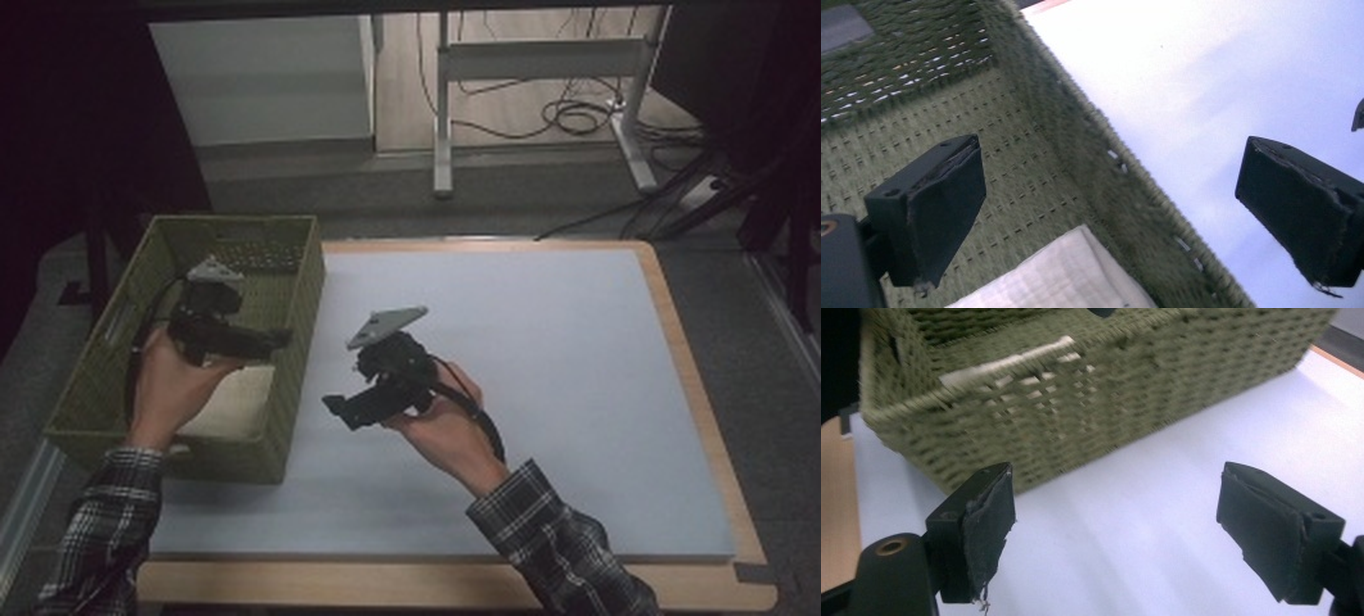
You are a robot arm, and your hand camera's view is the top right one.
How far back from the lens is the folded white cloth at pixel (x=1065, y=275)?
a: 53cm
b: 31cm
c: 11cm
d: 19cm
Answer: d
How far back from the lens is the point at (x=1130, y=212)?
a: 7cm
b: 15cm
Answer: b
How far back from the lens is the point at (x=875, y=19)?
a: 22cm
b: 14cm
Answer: a
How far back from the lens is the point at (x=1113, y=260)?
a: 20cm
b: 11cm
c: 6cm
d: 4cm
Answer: a
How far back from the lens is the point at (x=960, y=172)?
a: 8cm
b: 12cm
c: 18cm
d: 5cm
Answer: a
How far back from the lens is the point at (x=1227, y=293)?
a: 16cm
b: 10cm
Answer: b
